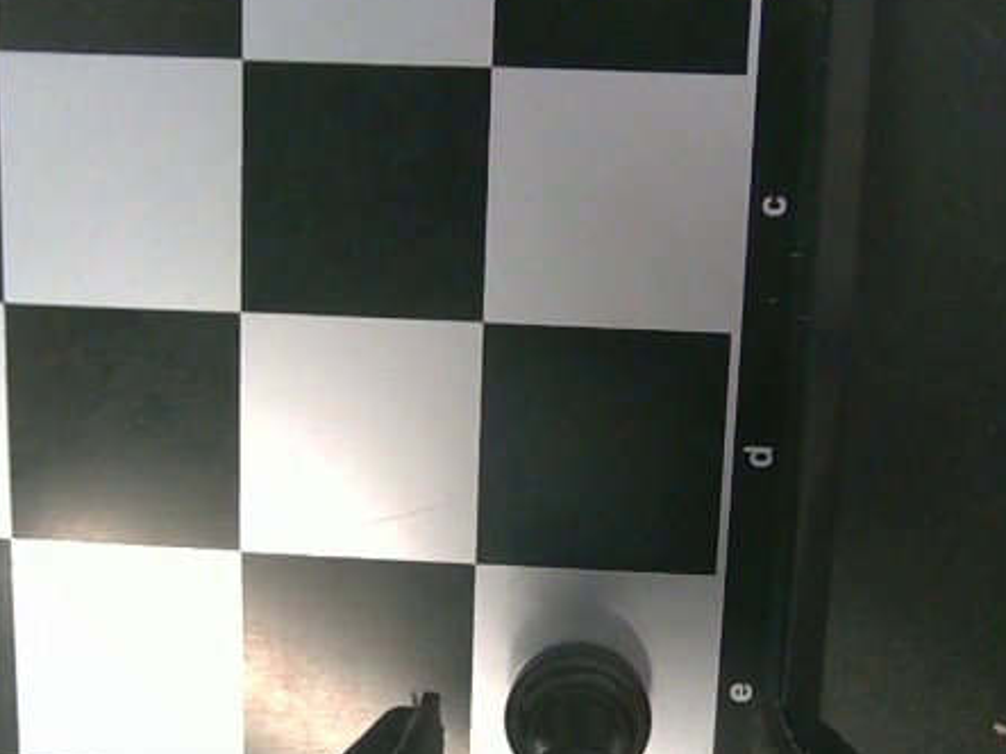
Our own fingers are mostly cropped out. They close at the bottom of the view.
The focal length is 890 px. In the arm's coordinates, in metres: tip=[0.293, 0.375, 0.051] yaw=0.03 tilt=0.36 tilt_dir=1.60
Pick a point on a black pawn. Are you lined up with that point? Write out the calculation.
Black pawn: at (575, 721)
Where the gripper would land: (595, 750)
Error right in the image: about -0.002 m
Error up in the image: about -0.001 m
Image right, in the arm's axes = (cos(yaw), sin(yaw)) = (cos(0.03), sin(0.03)) = (1.000, 0.030)
Image up, in the arm's axes = (-sin(yaw), cos(yaw)) = (-0.030, 1.000)
Move = error right * image right + error up * image up = -0.002 * (1.000, 0.030) + (-0.001) * (-0.030, 1.000) = (-0.002, -0.001) m
New position = tip + move = (0.293, 0.375) + (-0.002, -0.001) = (0.291, 0.374) m
Distance to move = sqrt((-0.002)^2 + (-0.001)^2) = 0.002 m
Lined up (within 0.02 m)? 0.002 < 0.02, so yes
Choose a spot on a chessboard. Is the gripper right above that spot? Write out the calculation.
Chessboard: at (298, 228)
Where the gripper would land: (595, 750)
Error right in the image: about -0.037 m
Error up in the image: about 0.059 m
Image right, in the arm's axes = (cos(yaw), sin(yaw)) = (cos(0.03), sin(0.03)) = (1.000, 0.030)
Image up, in the arm's axes = (-sin(yaw), cos(yaw)) = (-0.030, 1.000)
Move = error right * image right + error up * image up = -0.037 * (1.000, 0.030) + 0.059 * (-0.030, 1.000) = (-0.039, 0.058) m
New position = tip + move = (0.293, 0.375) + (-0.039, 0.058) = (0.254, 0.433) m
Distance to move = sqrt((-0.039)^2 + 0.058^2) = 0.070 m
Lined up (within 0.02 m)? 0.070 >= 0.02, so no
